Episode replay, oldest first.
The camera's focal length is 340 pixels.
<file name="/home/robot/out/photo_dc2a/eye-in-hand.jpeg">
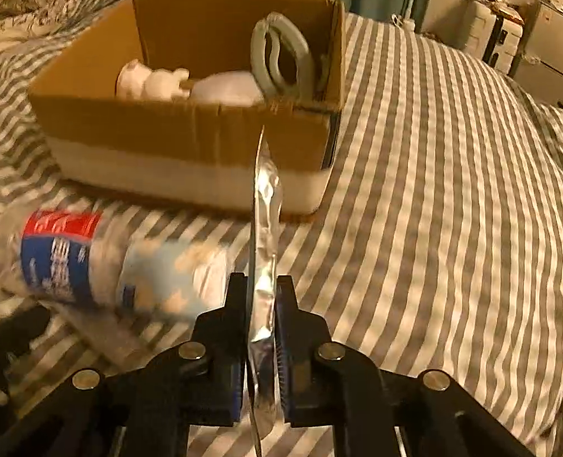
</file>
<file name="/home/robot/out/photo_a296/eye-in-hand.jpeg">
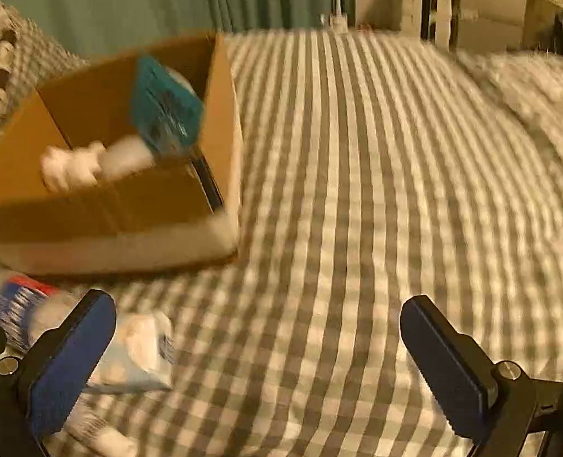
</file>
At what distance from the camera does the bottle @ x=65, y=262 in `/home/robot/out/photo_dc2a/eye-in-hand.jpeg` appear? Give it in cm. 16.8 cm
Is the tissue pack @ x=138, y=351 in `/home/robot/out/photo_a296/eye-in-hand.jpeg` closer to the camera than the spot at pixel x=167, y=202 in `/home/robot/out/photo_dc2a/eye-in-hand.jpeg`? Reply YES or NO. YES
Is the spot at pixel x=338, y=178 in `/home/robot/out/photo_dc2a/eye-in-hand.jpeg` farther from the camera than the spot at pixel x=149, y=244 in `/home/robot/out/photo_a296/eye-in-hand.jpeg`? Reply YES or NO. YES
